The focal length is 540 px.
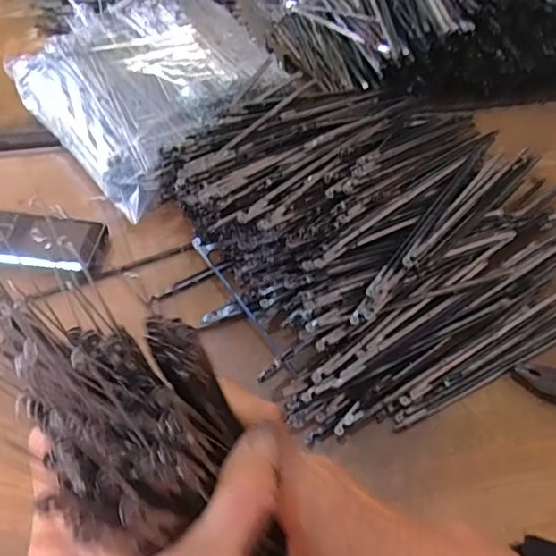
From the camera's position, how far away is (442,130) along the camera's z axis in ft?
1.53

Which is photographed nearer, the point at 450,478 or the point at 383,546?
the point at 383,546

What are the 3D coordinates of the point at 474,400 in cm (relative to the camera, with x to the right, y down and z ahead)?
(14.1, 8.8, 38.2)

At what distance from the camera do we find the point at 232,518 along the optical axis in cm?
16.8

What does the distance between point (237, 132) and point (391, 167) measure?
4.75 inches

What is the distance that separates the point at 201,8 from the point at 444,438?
0.48 m

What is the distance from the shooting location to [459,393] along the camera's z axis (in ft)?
1.26

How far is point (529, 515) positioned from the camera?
337 millimetres

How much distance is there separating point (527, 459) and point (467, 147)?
0.839 feet

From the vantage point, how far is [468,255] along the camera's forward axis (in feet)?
1.39

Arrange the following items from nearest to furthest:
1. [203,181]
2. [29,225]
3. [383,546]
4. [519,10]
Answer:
[383,546], [203,181], [29,225], [519,10]

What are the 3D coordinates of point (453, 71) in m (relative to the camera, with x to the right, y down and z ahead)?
(0.177, -0.209, 0.546)

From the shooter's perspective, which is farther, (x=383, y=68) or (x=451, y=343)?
(x=383, y=68)

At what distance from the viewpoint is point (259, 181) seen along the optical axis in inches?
15.02

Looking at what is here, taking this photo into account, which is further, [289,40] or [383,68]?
[289,40]

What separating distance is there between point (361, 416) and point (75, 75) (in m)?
0.39

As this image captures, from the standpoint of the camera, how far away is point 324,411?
1.203 feet

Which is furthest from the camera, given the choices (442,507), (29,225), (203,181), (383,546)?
(29,225)

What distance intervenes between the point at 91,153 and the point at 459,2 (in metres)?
0.37

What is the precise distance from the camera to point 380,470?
0.35m

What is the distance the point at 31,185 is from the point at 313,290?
0.30 meters

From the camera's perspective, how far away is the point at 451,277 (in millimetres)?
416

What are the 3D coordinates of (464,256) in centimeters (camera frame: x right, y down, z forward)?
(14.5, -1.7, 41.7)
